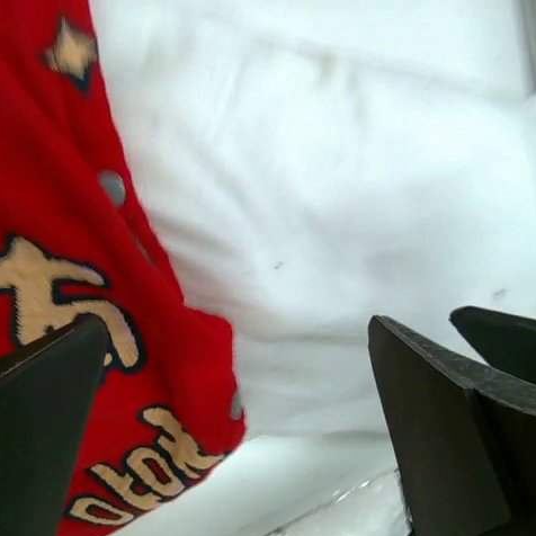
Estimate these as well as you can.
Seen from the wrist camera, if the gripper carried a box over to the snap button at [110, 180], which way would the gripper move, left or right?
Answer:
left
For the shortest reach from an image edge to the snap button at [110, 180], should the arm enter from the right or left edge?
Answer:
left
